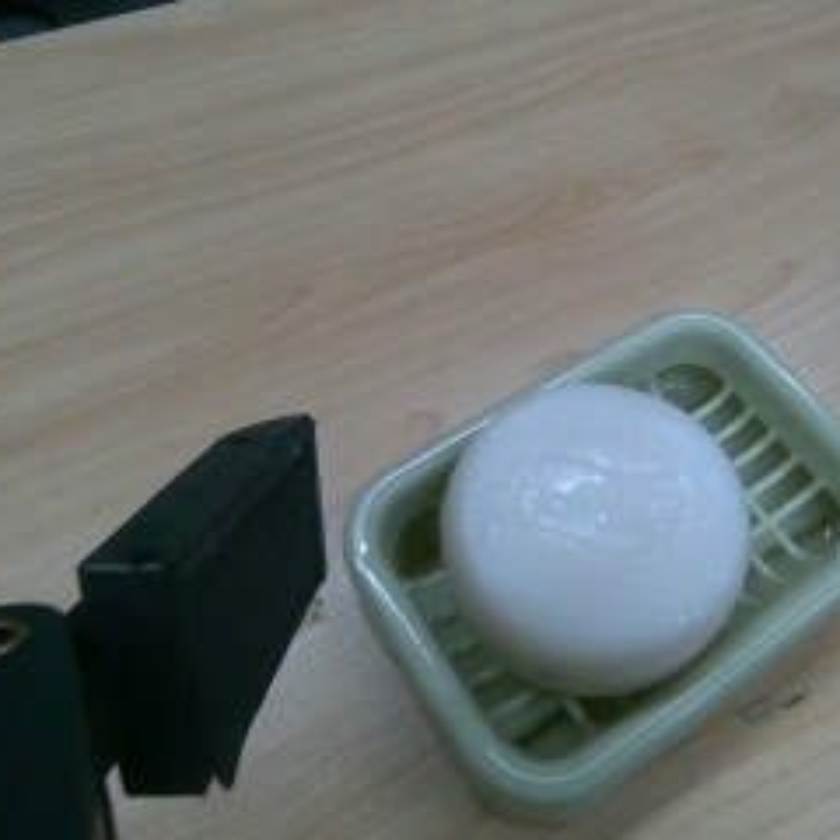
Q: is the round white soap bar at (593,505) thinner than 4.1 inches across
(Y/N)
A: Y
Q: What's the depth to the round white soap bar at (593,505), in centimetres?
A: 15.4 centimetres
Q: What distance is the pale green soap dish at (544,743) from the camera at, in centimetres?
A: 15.7 centimetres
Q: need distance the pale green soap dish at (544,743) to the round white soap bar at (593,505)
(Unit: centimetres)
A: 5.1 centimetres
